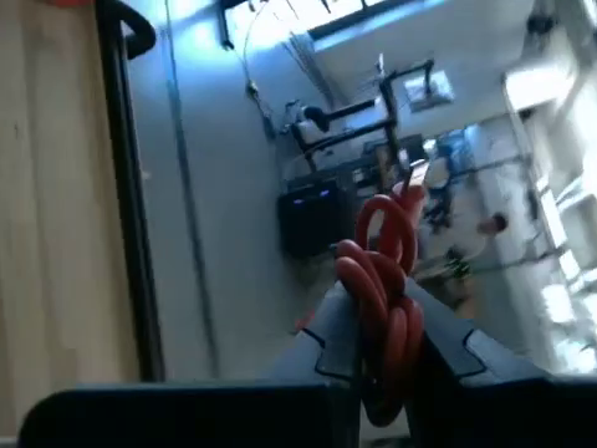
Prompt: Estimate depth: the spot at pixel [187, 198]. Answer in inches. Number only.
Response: 86.5

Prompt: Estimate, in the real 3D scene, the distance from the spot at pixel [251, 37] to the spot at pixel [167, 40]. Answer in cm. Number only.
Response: 141.2

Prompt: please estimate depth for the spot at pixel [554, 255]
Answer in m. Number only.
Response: 3.548

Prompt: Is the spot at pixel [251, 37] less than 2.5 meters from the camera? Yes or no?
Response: No.

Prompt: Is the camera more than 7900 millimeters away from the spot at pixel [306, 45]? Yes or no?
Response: No.

